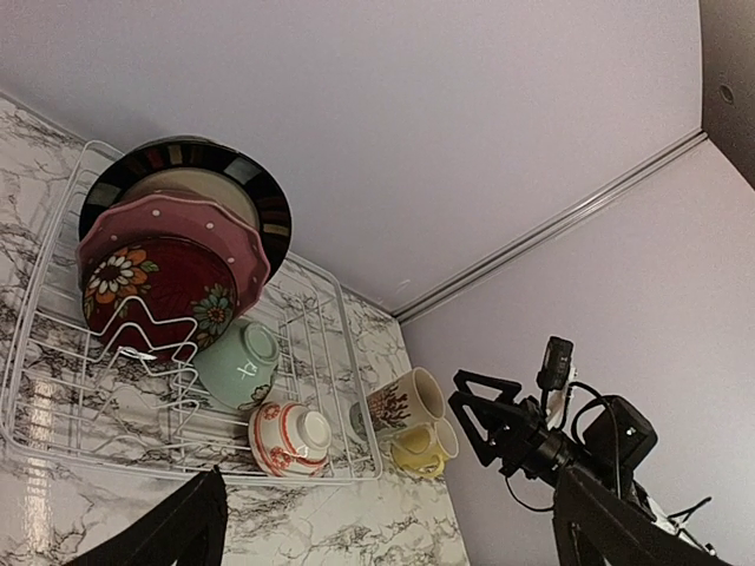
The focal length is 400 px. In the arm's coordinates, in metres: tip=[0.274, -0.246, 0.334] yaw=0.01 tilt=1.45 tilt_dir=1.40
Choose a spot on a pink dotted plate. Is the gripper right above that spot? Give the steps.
Pink dotted plate: pixel (195, 218)
Where the gripper would land: (71, 544)
Gap right in the picture ≈ -0.065 m (measured in the arm's xy plane; from this camera angle, the point appears right of the landing spot)
Gap up in the picture ≈ 0.252 m
Picture right, in the arm's axes = (cos(yaw), sin(yaw)) = (cos(0.01), sin(0.01)) = (1.000, 0.010)
Picture up, in the arm's axes = (-sin(yaw), cos(yaw)) = (-0.010, 1.000)
Move = gap right * picture right + gap up * picture up = -0.065 * (1.000, 0.010) + 0.252 * (-0.010, 1.000) = (-0.068, 0.251) m
New position = tip + move = (0.274, -0.246) + (-0.068, 0.251) = (0.206, 0.005) m
Length of the move = sqrt((-0.068)^2 + 0.251^2) = 0.260 m
Lined up (within 0.02 m)? 0.260 >= 0.02, so no
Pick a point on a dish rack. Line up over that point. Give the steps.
Dish rack: pixel (85, 401)
Where the gripper would land: (71, 544)
Gap right in the picture ≈ -0.042 m (measured in the arm's xy plane; from this camera angle, the point appears right of the landing spot)
Gap up in the picture ≈ 0.131 m
Picture right, in the arm's axes = (cos(yaw), sin(yaw)) = (cos(0.01), sin(0.01)) = (1.000, 0.010)
Picture up, in the arm's axes = (-sin(yaw), cos(yaw)) = (-0.010, 1.000)
Move = gap right * picture right + gap up * picture up = -0.042 * (1.000, 0.010) + 0.131 * (-0.010, 1.000) = (-0.043, 0.131) m
New position = tip + move = (0.274, -0.246) + (-0.043, 0.131) = (0.231, -0.115) m
Length of the move = sqrt((-0.043)^2 + 0.131^2) = 0.138 m
Lined up already (within 0.02 m)? 0.138 >= 0.02, so no
